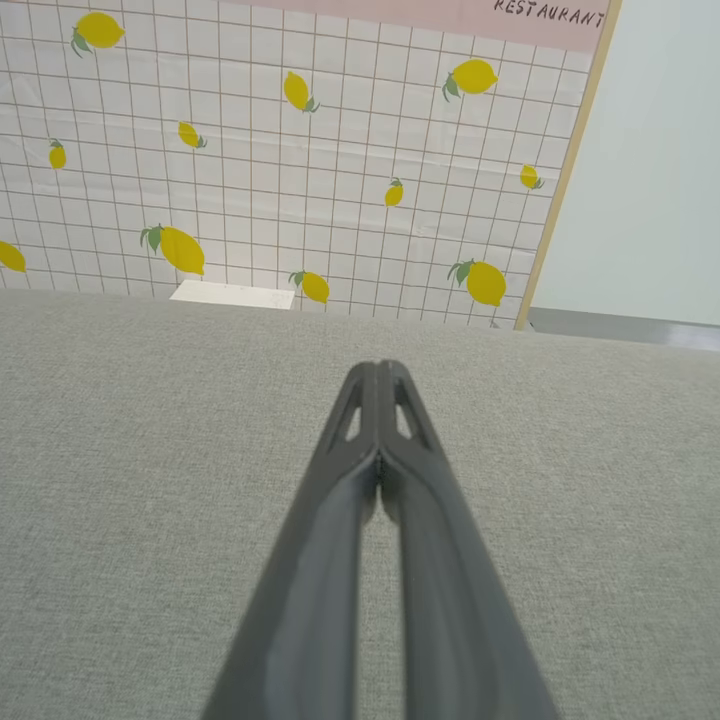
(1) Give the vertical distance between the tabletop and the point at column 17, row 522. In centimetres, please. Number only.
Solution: 0.0
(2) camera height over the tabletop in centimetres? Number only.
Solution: 20.8
